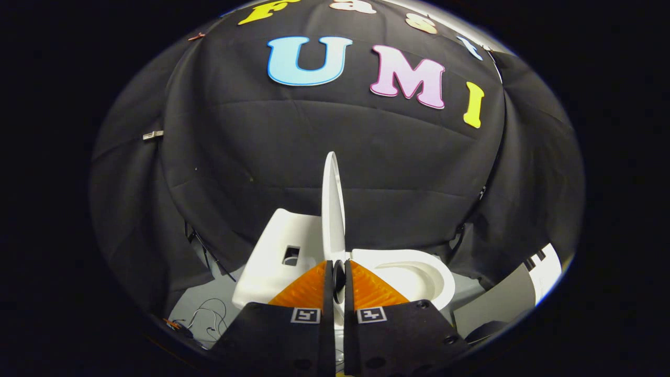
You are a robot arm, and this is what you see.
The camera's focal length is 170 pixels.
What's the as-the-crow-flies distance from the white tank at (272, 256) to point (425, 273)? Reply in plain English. The 3D distance between the white tank at (272, 256) and point (425, 273) comes to 0.610 m.
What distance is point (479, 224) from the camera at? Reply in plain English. From where the picture was taken, point (479, 224) is about 0.898 m away.
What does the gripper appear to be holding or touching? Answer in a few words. apparently a thin white upright piece
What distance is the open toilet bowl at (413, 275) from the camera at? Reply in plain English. The estimated depth of the open toilet bowl at (413, 275) from the camera is 0.609 m.
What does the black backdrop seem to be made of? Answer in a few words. fabric
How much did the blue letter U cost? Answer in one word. unknown
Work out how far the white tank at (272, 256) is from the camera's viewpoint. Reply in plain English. The estimated depth of the white tank at (272, 256) from the camera is 0.345 m.
